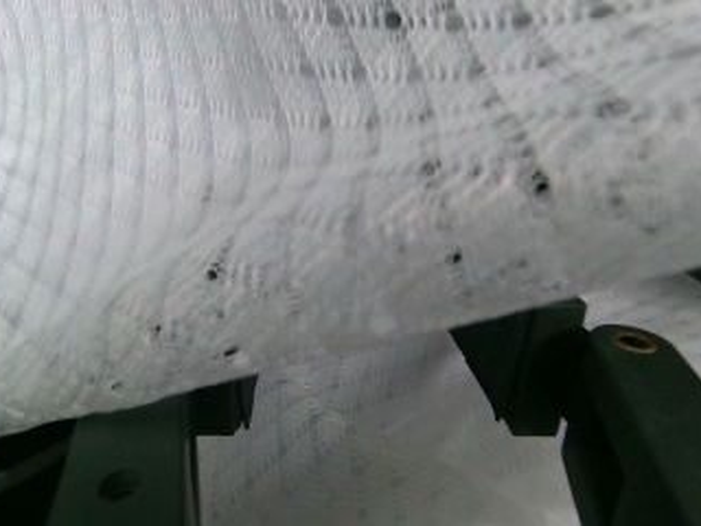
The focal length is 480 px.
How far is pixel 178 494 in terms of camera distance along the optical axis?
0.052 meters

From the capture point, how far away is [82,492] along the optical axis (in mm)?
49

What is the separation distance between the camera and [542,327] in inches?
2.98

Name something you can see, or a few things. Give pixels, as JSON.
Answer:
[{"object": "mesh", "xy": [305, 198]}]

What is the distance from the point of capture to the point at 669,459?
0.184ft

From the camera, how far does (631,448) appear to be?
0.061m
